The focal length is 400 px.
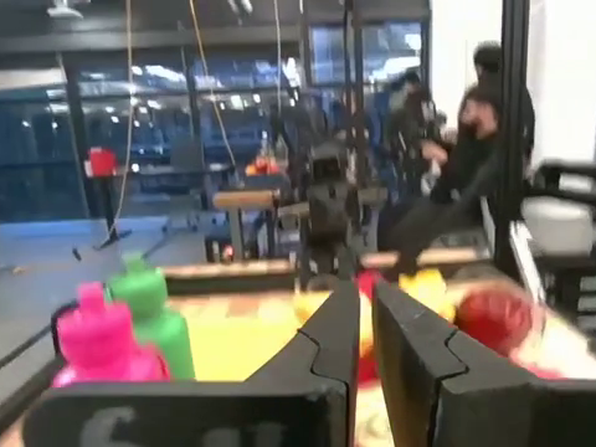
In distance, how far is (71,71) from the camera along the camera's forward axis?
15.240 feet

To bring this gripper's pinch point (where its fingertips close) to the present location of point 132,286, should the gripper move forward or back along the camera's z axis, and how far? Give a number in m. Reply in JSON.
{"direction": "forward", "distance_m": 0.253}

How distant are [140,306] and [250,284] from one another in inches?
17.93

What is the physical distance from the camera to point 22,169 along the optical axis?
16.017ft

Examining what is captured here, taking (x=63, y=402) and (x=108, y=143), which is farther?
(x=108, y=143)

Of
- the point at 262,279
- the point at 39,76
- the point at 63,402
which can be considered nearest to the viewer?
the point at 63,402

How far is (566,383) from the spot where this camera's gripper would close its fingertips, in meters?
0.075

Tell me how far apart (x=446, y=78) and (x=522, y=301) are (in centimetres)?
404.4

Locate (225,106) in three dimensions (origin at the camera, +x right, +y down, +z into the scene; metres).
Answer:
(-0.807, -1.319, 4.616)

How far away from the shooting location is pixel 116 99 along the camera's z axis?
468.0 cm

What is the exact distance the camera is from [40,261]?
13.589 ft

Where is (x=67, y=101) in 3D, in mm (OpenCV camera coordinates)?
(-2566, -1369, 4710)

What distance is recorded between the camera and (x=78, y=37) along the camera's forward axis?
15.011 ft

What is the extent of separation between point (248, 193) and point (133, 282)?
1.776 meters

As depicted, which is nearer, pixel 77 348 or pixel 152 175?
pixel 77 348

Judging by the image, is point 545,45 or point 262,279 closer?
point 262,279

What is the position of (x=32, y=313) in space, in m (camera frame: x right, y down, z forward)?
(-1.876, 0.641, 2.993)

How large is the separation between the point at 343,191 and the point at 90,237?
495.5 cm

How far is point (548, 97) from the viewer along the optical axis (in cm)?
349.0

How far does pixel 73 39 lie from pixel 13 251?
2.393 meters

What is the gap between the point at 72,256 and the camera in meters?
4.264

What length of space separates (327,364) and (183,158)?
16.189 ft

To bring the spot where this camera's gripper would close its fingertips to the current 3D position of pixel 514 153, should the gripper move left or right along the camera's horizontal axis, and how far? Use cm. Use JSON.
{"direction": "right", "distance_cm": 37.7}

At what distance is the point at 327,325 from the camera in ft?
0.250

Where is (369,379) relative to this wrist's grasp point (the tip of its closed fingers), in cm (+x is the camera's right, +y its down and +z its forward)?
(5.3, 13.7, 29.0)

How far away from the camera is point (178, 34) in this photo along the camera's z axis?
4.502 m

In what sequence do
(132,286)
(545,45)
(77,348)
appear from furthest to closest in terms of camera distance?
(545,45)
(132,286)
(77,348)
